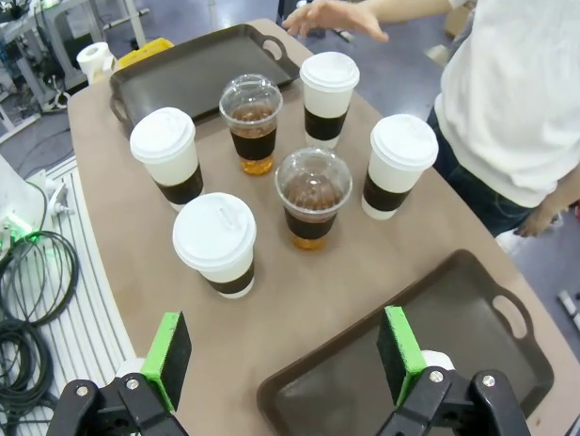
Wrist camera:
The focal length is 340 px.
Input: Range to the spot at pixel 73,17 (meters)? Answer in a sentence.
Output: Looking through the camera, the spot at pixel 73,17 is about 1.939 m away.
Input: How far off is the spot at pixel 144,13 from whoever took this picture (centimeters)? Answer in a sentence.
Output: The range from the camera to the spot at pixel 144,13 is 263.0 cm.
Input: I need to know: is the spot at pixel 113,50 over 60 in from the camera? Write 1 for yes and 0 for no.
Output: 1
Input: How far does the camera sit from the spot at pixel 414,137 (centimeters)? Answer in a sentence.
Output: From the lens, the spot at pixel 414,137 is about 41.2 cm away.
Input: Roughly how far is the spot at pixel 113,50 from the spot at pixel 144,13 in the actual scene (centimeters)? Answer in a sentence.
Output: The distance of the spot at pixel 113,50 from the spot at pixel 144,13 is about 66.7 cm.
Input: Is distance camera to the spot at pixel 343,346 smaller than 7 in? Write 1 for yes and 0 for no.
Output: 0
